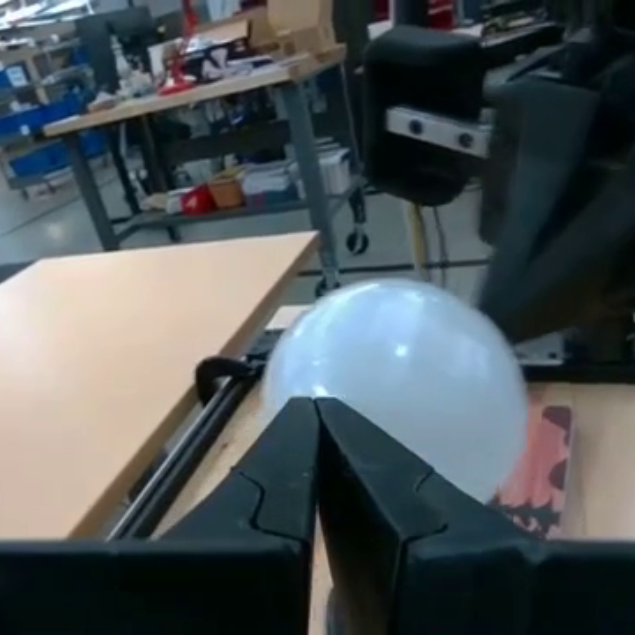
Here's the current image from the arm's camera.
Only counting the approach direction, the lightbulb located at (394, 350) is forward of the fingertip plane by 2.5cm.
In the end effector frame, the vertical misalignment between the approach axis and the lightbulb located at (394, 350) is 0.4cm up.
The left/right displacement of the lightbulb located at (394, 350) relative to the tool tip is 2.0cm right.
